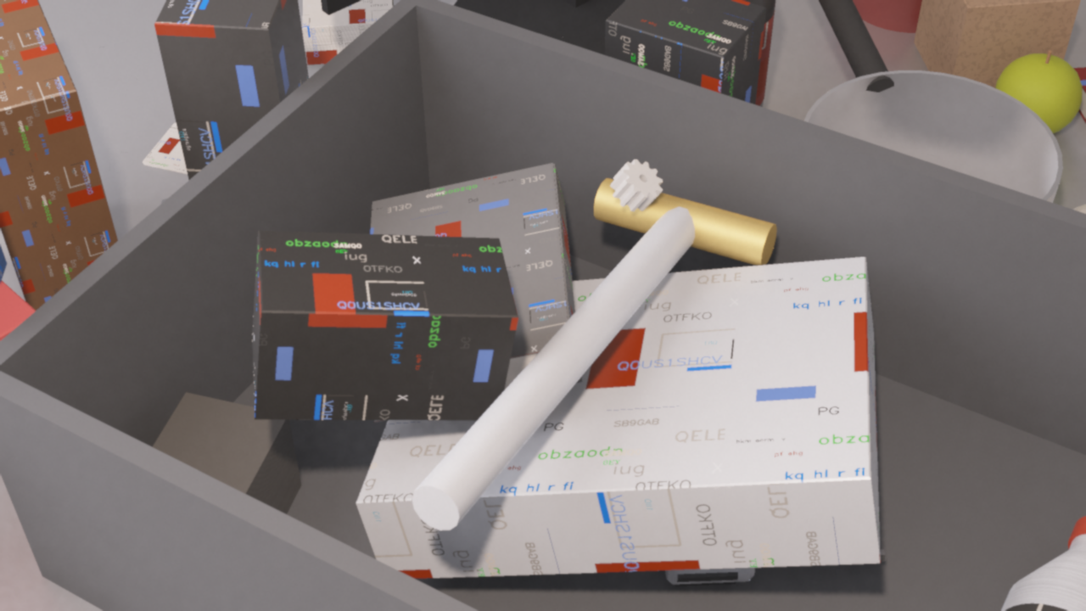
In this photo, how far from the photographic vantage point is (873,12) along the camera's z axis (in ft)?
4.099

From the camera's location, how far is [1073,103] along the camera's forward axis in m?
1.113

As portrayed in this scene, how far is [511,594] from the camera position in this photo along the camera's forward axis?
847mm

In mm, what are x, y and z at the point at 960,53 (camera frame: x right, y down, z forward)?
(319, -192, 1143)

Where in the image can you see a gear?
(636, 185)

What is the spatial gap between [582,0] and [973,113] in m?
0.362

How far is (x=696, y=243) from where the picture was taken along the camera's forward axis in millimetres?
907

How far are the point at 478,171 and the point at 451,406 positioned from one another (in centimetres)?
30.9

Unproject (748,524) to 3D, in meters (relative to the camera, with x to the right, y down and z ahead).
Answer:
(0.103, 0.110, 0.751)

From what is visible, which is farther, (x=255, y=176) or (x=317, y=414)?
(x=255, y=176)

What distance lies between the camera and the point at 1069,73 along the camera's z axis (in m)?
1.114

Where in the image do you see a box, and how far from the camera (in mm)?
(379,327), 732 mm

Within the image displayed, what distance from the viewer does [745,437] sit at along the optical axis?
2.511 ft

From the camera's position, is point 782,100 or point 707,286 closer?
point 707,286

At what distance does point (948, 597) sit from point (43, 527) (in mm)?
503

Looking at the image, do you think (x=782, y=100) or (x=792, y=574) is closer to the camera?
(x=792, y=574)

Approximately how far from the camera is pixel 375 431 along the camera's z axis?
3.067ft

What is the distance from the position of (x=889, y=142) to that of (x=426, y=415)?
1.561ft

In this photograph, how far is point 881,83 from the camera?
1048 mm
